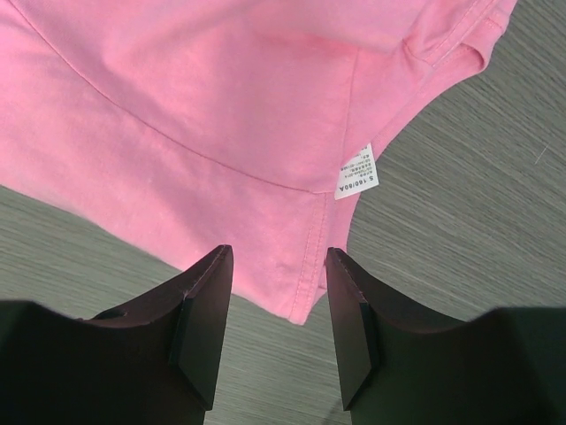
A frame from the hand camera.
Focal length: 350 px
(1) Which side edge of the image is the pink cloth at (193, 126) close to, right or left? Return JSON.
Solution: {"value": "left"}
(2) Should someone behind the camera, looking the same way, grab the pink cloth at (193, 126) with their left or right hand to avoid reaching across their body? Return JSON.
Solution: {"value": "left"}
